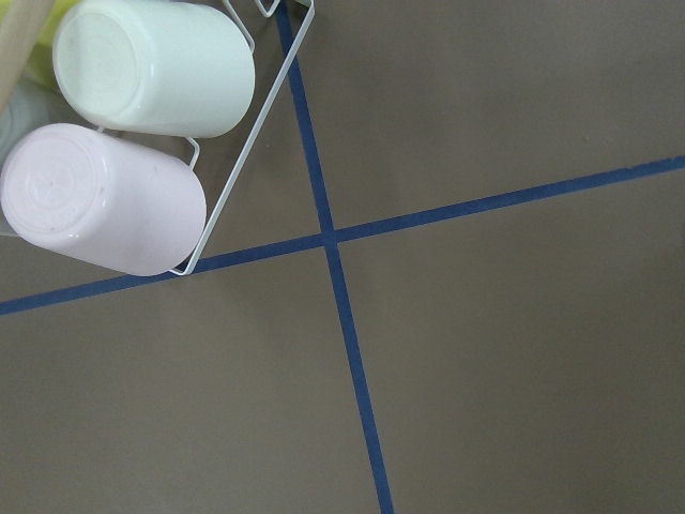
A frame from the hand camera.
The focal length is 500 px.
Pixel (280, 351) to pixel (333, 165), how far, in cm? It comes to 15.0 centimeters.
Kindly provide the distance between pixel (549, 28) and pixel (78, 441). Report lengths in cm. Just about 48.5 centimeters.
Distance of pixel (411, 263) from the lens, in cm? Pixel (411, 263) sits about 38.3 centimeters away.
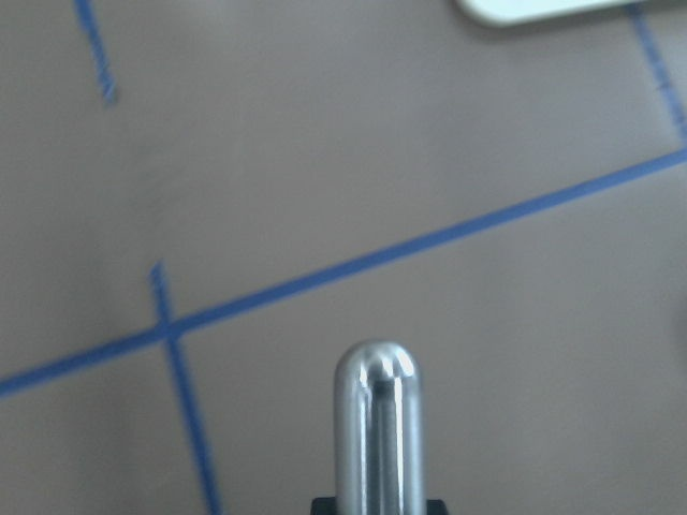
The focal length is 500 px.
Pixel (361, 185) to pixel (481, 397), how far, in cm? It comes to 15.7 centimeters.
Kindly provide the distance between pixel (559, 259) and pixel (586, 435). Report lengths in cm. Just about 11.6 centimeters.
Distance of pixel (196, 373) from the lens, in cm? Pixel (196, 373) sits about 29.4 centimeters away.
